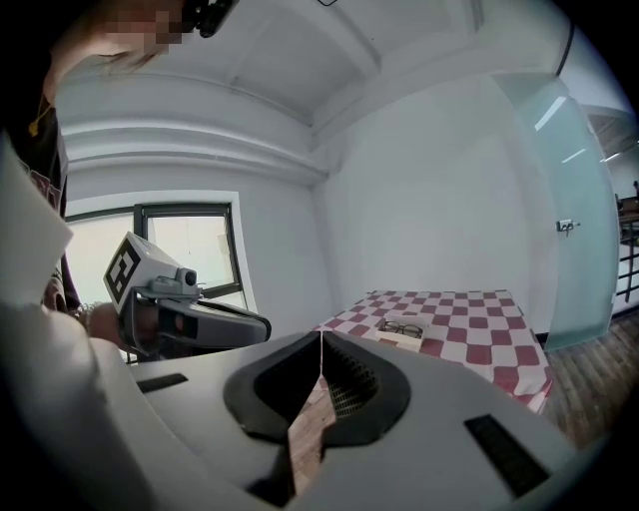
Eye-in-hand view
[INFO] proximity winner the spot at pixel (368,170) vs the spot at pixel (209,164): spot at pixel (209,164)
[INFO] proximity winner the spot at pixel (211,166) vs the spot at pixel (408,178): spot at pixel (211,166)
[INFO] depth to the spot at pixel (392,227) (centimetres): 139
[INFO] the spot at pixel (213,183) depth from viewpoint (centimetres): 110
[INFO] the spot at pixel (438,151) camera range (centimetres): 97
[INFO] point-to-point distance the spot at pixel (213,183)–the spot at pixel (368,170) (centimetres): 154
